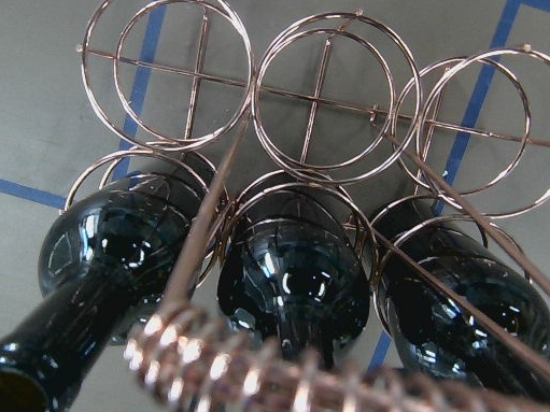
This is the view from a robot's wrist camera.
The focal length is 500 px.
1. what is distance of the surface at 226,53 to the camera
About 0.356 metres
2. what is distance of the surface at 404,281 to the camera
About 0.256 metres
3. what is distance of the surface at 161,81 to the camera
About 0.361 metres
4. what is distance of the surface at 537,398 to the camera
About 0.171 metres
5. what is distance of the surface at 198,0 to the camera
About 0.333 metres
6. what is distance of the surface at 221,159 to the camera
About 0.365 metres
